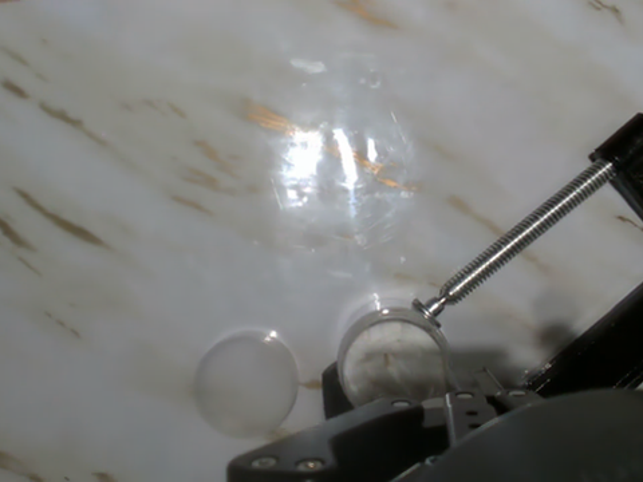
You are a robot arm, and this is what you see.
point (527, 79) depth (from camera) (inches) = 16
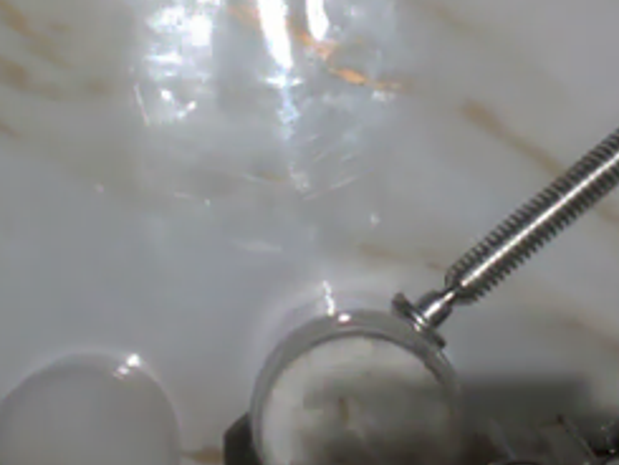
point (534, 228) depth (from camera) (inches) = 16
